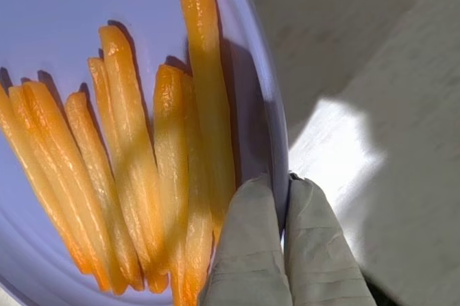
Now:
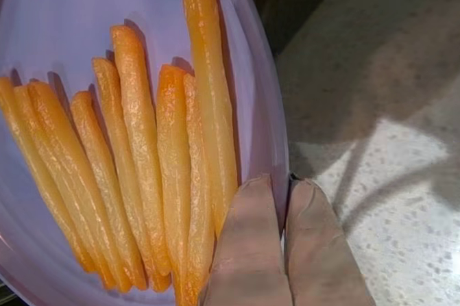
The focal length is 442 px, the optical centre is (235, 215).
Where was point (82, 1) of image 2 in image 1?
out of view
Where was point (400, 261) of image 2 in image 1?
out of view
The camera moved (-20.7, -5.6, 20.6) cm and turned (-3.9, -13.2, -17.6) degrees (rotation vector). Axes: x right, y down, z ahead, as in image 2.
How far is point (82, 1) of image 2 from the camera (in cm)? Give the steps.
Match in image 1: out of view, so can't triangulate
Estimated depth ≈ 15.6 cm
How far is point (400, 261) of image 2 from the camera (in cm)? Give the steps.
Match in image 1: out of view, so can't triangulate
Estimated depth ≈ 20.3 cm
